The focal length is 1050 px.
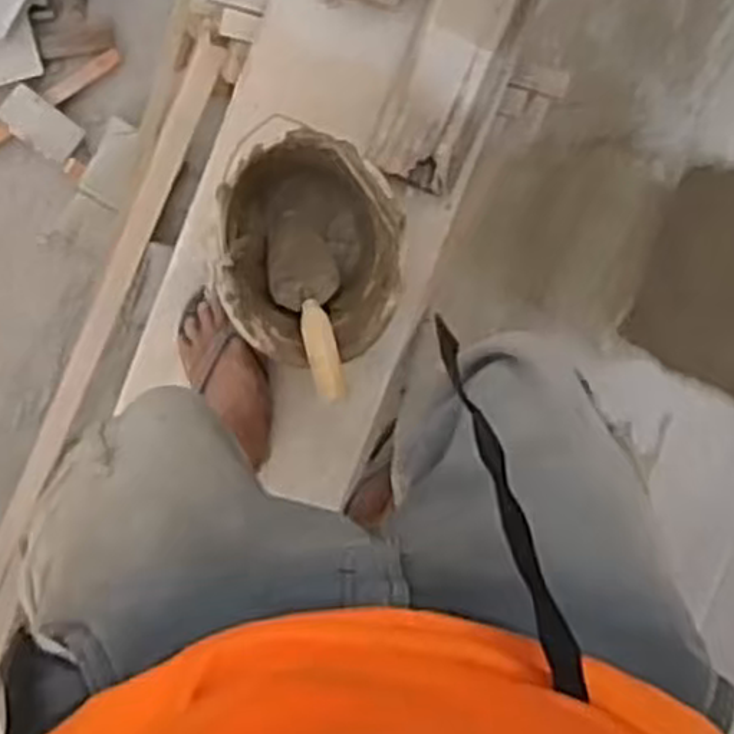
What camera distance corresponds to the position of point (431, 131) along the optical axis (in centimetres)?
128.3

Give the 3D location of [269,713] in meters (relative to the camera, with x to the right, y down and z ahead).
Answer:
(-0.034, 0.115, 0.368)

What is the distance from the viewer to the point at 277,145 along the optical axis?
1.159 meters

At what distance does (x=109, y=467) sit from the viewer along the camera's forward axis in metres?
0.808

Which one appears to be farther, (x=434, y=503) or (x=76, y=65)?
(x=76, y=65)

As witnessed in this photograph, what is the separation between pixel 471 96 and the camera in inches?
50.73

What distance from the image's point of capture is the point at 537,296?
182.2cm

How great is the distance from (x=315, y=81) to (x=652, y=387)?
1.948ft

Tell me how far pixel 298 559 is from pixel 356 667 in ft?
0.765

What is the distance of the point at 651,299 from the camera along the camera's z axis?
57.98 inches

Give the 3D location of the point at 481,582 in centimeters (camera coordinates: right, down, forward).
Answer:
(6.4, 12.1, 62.3)

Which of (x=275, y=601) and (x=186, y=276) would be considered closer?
(x=275, y=601)

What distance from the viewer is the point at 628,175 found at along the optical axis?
1.614m

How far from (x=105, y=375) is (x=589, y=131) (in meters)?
0.931

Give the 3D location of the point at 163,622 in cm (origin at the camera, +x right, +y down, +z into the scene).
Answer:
(-11.0, 13.5, 57.5)

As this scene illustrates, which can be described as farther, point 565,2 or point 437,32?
point 565,2

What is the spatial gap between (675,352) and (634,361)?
10.1 cm

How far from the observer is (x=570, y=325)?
1.679m

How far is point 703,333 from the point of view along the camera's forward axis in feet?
4.409

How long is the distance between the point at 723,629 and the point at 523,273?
94.0cm

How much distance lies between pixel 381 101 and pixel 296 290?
257mm

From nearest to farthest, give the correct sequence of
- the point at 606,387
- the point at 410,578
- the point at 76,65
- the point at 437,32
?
1. the point at 410,578
2. the point at 437,32
3. the point at 606,387
4. the point at 76,65

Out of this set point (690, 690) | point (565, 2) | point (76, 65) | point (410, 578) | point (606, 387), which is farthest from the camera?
point (76, 65)
